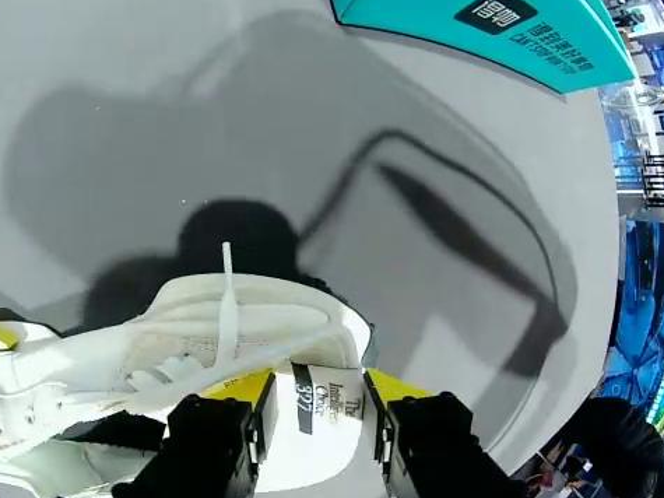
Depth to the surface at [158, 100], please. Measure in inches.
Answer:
5.7
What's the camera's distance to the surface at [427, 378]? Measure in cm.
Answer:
22.5
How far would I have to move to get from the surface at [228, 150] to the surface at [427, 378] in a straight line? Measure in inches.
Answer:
9.0
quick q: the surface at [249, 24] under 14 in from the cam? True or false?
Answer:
True
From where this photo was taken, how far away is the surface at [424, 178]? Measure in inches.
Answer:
8.3
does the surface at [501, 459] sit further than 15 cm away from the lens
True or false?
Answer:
True
